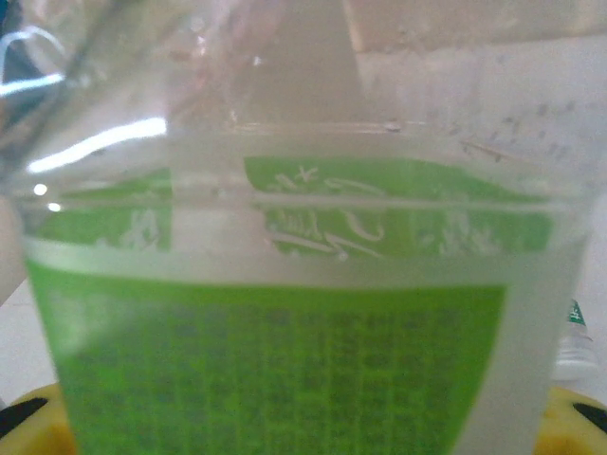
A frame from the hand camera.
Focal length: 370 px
Is the distance from the camera to the point at [578, 371] greater than the distance to the point at [606, 79]? (yes/no)

no

How much greater is the camera distance to the point at [598, 81] than to the point at [560, 372]? No need to be exact. Answer in a sentence.

The distance from the camera to the point at [598, 81] minus the distance to the point at [560, 372] comes out to 17 centimeters.

Which one is closer up, the point at [570, 437] or the point at [17, 363]? Answer in a sentence.

Of the point at [570, 437] and the point at [17, 363], the lower depth value goes to the point at [570, 437].

Depth to the point at [67, 406], please. No need to be exact. Tell me briefly.

The scene depth at the point at [67, 406] is 6 centimeters.

